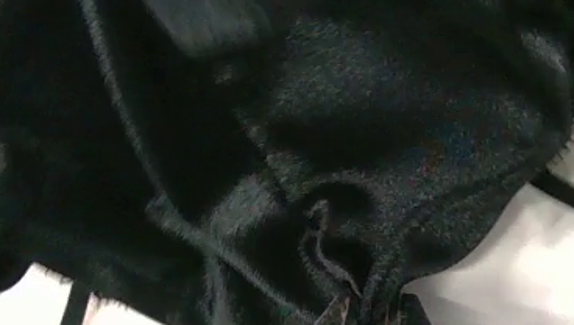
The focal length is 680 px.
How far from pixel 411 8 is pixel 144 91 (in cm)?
5.7

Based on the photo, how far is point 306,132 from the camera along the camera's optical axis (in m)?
0.143

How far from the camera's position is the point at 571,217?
0.145 metres

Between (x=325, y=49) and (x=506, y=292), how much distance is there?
68 millimetres

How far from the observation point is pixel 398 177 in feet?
0.452

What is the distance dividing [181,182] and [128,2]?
37 millimetres

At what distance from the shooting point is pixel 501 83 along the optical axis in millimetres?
134

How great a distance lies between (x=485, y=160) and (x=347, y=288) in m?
0.038

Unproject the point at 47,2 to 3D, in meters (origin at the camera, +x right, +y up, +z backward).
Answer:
(-0.047, 0.032, -0.151)

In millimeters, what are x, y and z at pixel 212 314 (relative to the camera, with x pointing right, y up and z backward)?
(-16, -34, -154)

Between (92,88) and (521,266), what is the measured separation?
0.102 meters

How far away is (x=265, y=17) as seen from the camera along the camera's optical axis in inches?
5.44

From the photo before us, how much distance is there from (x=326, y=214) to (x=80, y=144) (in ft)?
0.192

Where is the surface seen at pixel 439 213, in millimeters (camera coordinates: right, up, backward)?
(31, -10, -135)

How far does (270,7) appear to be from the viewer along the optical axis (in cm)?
13.7

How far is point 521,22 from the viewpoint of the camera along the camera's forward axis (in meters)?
0.132

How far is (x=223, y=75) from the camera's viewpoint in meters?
0.146

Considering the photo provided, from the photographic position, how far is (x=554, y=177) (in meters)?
0.146
